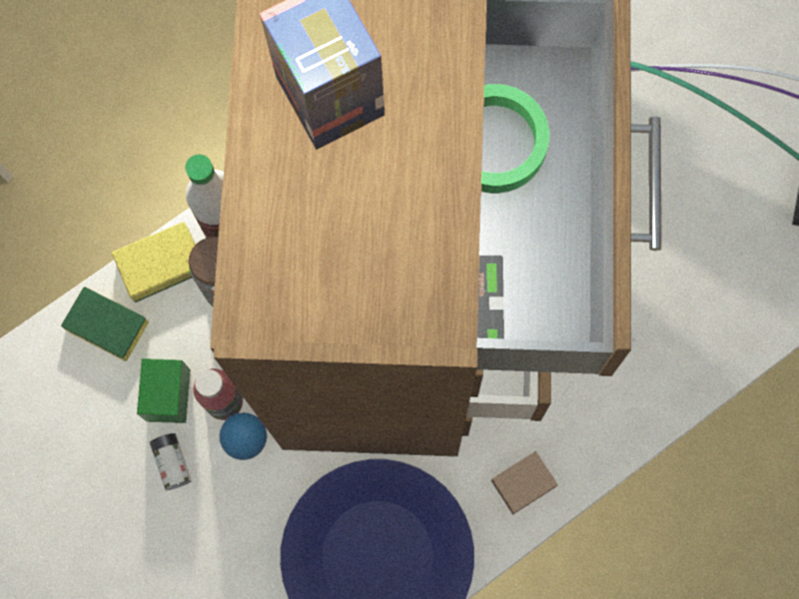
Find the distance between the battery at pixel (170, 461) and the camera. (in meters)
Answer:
approx. 1.58 metres
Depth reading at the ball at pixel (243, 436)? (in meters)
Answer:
approx. 1.56 metres
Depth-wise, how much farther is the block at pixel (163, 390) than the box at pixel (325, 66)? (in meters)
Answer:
approx. 0.57 metres
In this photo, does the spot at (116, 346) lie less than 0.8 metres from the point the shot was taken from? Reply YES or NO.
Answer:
NO
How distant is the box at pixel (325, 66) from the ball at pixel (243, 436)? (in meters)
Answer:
approx. 0.66 metres
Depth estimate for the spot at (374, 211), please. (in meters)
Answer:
approx. 1.10 metres
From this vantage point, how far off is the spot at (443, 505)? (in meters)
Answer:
approx. 1.58 metres
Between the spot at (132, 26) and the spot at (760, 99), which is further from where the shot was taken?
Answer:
the spot at (132, 26)
